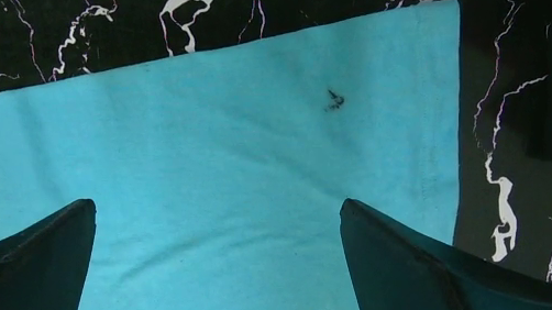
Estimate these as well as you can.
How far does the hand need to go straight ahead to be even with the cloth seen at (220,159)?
Around 7.8 centimetres to go.

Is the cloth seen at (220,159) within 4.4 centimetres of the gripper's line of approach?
No

